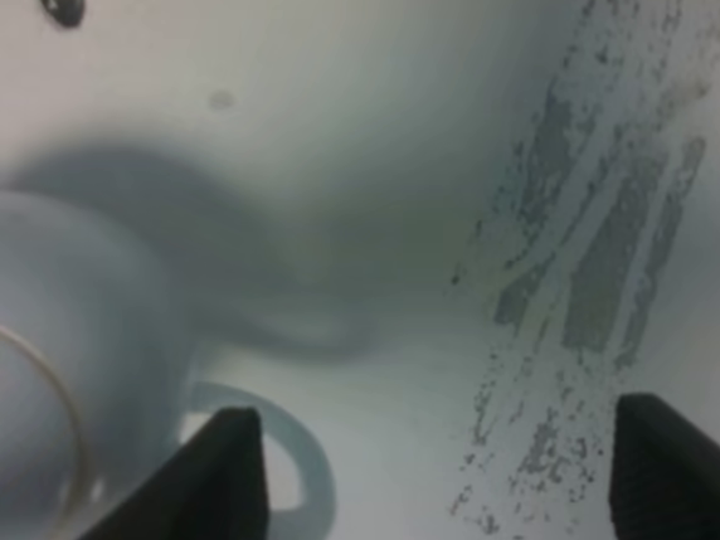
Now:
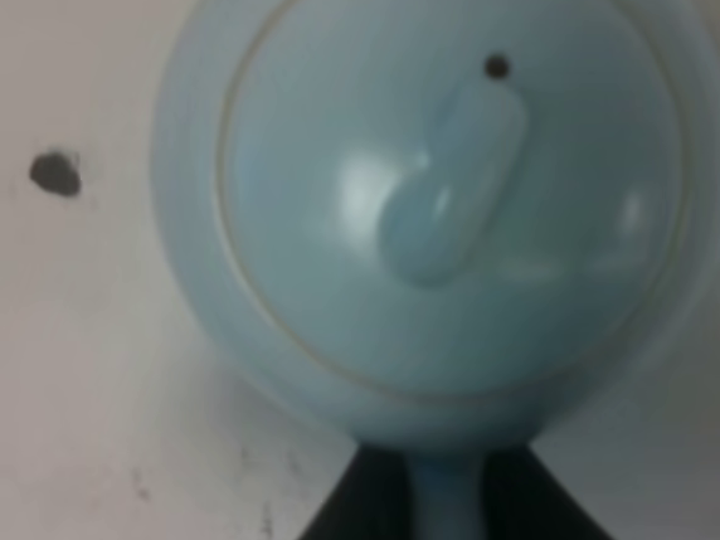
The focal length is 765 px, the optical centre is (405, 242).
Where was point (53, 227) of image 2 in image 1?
out of view
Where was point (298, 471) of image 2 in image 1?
out of view
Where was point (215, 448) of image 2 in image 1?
out of view
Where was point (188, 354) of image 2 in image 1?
out of view
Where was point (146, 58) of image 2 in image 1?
out of view
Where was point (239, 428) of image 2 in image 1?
out of view
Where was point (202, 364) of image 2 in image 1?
out of view
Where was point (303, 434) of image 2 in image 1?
out of view
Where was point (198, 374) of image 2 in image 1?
out of view
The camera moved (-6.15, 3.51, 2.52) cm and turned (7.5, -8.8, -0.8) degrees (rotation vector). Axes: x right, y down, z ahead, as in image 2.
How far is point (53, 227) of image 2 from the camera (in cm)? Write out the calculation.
Same point in image 1: out of view, so can't triangulate
Depth ≈ 16.4 cm
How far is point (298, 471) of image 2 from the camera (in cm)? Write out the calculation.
Same point in image 1: out of view, so can't triangulate
Depth ≈ 16.8 cm
